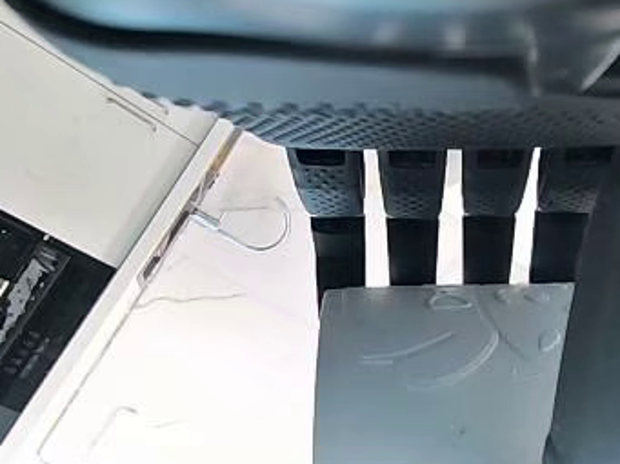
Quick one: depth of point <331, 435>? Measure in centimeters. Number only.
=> 9.6
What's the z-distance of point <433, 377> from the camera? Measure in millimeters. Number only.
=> 95
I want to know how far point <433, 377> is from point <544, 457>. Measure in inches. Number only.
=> 1.3
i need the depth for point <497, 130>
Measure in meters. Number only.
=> 0.074
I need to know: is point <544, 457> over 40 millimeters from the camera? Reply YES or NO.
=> YES
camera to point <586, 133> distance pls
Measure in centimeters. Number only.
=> 6.8
